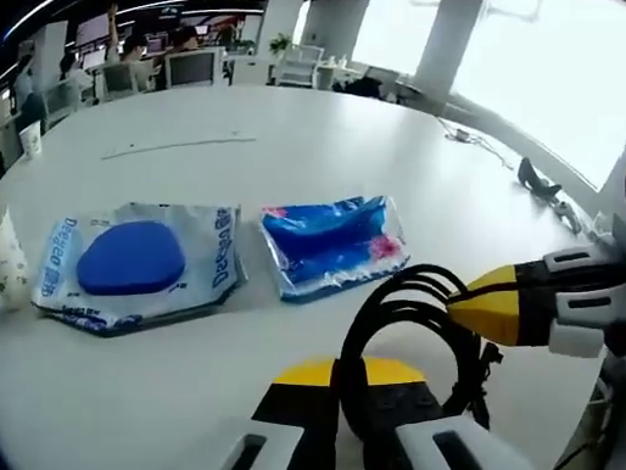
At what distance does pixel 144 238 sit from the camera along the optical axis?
0.635 ft

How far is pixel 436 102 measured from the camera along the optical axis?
1882mm

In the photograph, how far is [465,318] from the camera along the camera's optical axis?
12.2 centimetres

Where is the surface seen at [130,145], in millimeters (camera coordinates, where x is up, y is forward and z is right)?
(163, 358, -331)

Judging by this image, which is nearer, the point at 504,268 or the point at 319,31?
the point at 504,268

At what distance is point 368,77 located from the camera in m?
2.206

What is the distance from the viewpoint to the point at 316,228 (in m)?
0.219

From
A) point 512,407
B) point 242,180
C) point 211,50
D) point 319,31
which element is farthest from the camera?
point 319,31

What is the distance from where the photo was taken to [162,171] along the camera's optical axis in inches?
11.95

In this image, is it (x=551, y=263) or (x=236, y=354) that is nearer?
(x=551, y=263)

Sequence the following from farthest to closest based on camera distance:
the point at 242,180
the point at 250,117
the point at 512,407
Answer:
the point at 250,117 → the point at 242,180 → the point at 512,407

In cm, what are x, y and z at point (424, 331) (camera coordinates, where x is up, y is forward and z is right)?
(-7.9, 18.5, 9.0)

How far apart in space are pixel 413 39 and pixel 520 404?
360.2 centimetres

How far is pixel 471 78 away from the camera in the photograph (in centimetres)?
179.7

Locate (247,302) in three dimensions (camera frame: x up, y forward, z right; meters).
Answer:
(-0.050, 0.184, -0.049)

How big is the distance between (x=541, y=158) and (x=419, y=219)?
1925 millimetres

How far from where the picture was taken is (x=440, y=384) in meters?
0.150

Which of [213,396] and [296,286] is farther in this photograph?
[296,286]

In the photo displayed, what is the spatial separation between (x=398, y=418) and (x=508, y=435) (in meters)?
0.173

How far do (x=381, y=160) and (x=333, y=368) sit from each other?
1.343 feet

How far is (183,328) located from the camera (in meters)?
0.157

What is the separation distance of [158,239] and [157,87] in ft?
6.929

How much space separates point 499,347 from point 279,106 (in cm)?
67.5
